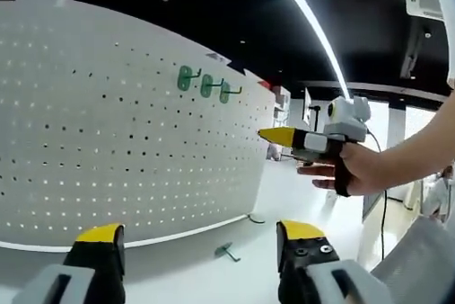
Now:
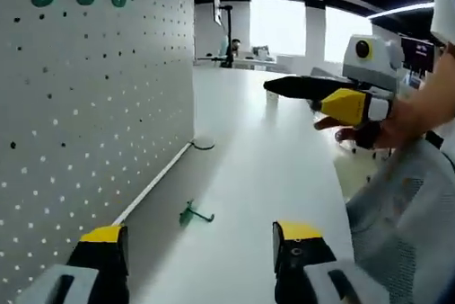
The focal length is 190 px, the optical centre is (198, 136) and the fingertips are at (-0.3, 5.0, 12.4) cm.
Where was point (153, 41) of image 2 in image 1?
[240, 131]
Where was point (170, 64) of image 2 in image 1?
[248, 149]
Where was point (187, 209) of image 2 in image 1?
[224, 248]
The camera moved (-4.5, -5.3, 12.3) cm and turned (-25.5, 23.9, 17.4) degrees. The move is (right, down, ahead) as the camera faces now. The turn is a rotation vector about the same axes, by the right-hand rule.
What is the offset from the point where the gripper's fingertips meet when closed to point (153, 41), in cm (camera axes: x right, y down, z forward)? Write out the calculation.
Same point in image 1: (240, 131)
Lens distortion: too large to triangulate
Depth ≈ 26.1 cm
Right of the camera ≈ -6.9 cm
Down from the camera ≈ -14.6 cm
Offset = (right, down, depth) − fingertips = (-6.9, -14.6, 26.1) − (-0.3, 5.0, 12.4) = (-6.6, -19.6, 13.7) cm
Between the fingers? no
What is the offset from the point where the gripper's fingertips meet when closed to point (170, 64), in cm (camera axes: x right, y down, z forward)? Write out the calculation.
Same point in image 1: (248, 149)
Lens distortion: too large to triangulate
Depth ≈ 31.7 cm
Right of the camera ≈ -5.0 cm
Down from the camera ≈ -12.8 cm
Offset = (right, down, depth) − fingertips = (-5.0, -12.8, 31.7) − (-0.3, 5.0, 12.4) = (-4.7, -17.8, 19.3) cm
Between the fingers? no
